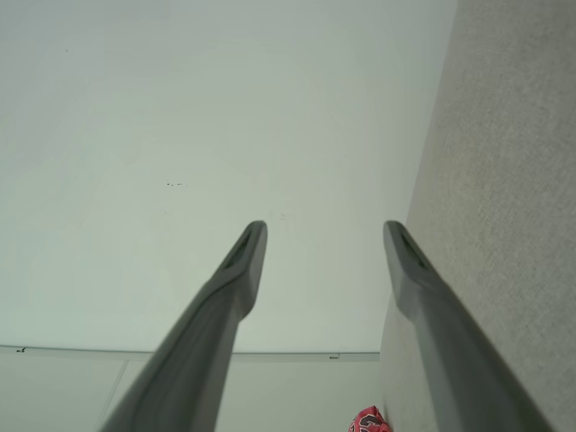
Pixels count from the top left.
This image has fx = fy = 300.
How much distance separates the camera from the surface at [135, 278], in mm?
Maybe 973 millimeters.

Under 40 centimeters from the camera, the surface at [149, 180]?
No.

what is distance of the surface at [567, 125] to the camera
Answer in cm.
Estimated at 14.5 centimeters.

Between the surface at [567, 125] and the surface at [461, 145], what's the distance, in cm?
Around 13.1 centimeters.

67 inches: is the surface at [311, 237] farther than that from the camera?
No.

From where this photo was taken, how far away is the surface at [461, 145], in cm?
Roughly 27.4 centimeters.

